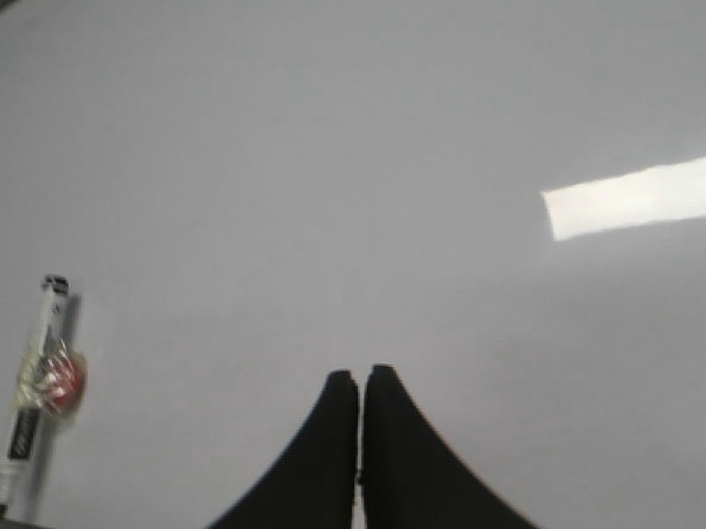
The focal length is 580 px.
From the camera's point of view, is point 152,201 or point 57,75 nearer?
point 152,201

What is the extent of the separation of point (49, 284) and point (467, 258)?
273 millimetres

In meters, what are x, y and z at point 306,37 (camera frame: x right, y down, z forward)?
(-0.028, -0.136, 0.345)

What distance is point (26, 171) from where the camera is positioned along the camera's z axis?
1.484ft

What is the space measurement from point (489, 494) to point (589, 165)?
200 millimetres

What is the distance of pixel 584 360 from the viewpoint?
22.1 centimetres

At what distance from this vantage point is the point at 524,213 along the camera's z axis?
24.9 cm

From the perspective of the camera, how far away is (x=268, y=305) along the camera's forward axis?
0.995 feet

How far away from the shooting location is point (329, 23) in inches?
13.35

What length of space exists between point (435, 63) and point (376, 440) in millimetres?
246

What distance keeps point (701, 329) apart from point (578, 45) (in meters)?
0.134

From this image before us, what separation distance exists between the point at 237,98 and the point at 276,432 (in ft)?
0.665

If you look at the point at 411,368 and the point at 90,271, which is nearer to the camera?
the point at 411,368

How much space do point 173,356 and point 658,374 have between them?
0.781 ft

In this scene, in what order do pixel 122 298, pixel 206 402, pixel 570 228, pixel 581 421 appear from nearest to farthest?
pixel 581 421 < pixel 570 228 < pixel 206 402 < pixel 122 298

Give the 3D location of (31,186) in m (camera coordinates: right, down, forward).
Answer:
(-0.241, -0.059, 0.443)

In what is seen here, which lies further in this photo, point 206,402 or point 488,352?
point 206,402

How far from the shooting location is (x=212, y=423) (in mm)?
298

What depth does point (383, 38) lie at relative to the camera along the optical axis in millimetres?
316

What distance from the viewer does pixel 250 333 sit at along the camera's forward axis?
0.995 feet

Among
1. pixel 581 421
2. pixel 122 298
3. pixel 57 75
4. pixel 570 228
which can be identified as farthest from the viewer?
pixel 57 75

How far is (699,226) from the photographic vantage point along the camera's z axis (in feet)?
0.706

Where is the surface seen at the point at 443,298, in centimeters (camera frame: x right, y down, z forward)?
(4.0, 1.5, 25.7)
